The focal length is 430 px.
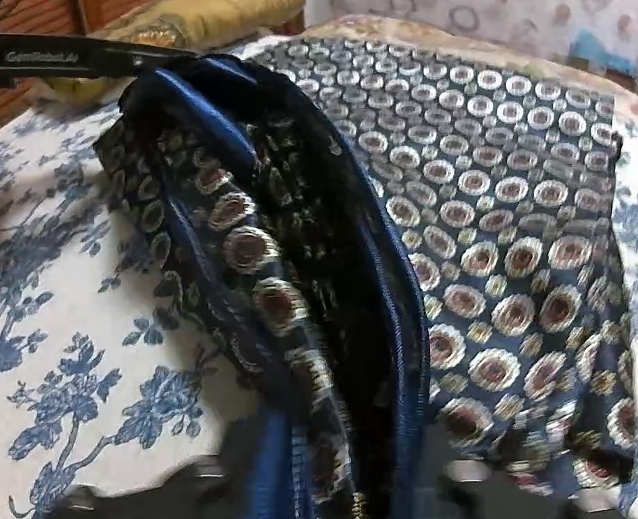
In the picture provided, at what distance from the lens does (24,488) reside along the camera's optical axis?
110 mm

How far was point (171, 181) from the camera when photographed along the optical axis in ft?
0.505

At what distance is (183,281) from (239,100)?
7.3 centimetres

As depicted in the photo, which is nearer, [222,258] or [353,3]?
[222,258]

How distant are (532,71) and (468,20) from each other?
89.4 cm

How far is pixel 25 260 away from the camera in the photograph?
195 mm

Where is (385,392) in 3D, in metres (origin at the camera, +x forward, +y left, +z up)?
(0.108, -0.017, -0.035)

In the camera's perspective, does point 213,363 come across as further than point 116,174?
No

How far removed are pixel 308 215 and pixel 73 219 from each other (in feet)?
0.531

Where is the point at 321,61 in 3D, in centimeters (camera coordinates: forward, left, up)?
(31.6, -0.1, 15.7)

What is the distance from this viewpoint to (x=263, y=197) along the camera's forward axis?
13.4 centimetres

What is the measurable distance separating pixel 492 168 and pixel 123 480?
0.212m

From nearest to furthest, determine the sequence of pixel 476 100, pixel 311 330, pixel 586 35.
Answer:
pixel 311 330 → pixel 476 100 → pixel 586 35

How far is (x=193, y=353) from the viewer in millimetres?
152

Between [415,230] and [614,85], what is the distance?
55.23 inches

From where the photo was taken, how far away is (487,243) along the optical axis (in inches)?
6.70

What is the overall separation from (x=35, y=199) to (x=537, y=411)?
294mm

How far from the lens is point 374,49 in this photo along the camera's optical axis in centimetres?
31.2

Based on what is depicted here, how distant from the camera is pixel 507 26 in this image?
66.12 inches

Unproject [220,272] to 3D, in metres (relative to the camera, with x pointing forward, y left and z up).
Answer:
(0.129, 0.030, -0.004)

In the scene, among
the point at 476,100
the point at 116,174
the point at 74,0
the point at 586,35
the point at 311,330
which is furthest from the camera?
the point at 586,35

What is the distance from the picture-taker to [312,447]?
104mm

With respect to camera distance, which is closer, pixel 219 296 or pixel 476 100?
pixel 219 296
